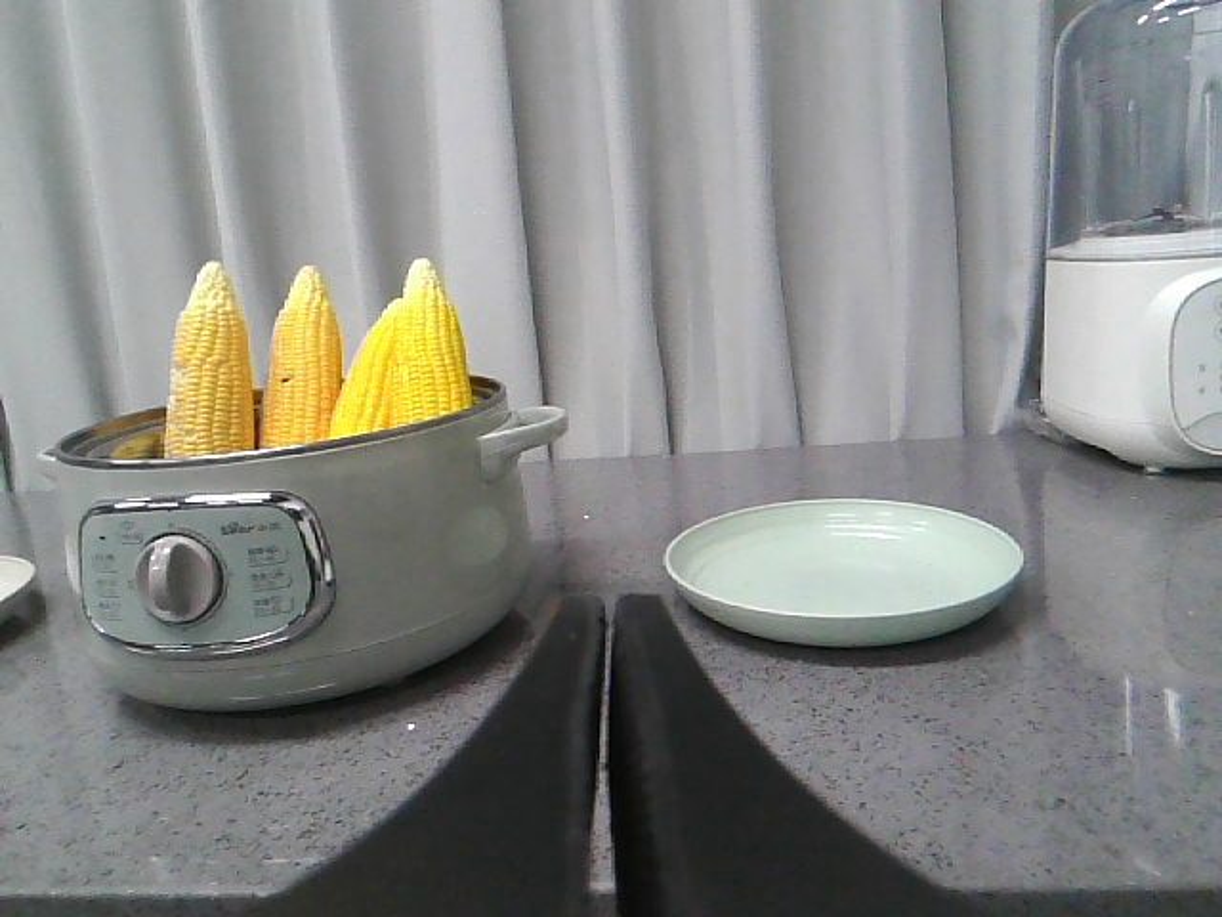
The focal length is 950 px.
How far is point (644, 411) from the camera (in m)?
0.940
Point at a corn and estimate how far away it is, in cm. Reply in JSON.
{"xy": [210, 409], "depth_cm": 55.7}
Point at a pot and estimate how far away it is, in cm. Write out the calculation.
Position in the image: (294, 574)
Edge pixels: (304, 446), (329, 697)
Span in pixels = √((329 - 304)² + (697 - 446)²) = 252 px
True span ≈ 12.0 cm
Depth = focal length × true span / span in pixels = 950 × 12.0 / 252 = 45.2 cm
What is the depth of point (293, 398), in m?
0.583
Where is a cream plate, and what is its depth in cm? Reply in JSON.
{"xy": [804, 572], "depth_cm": 57.2}
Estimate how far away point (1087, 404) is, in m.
0.762
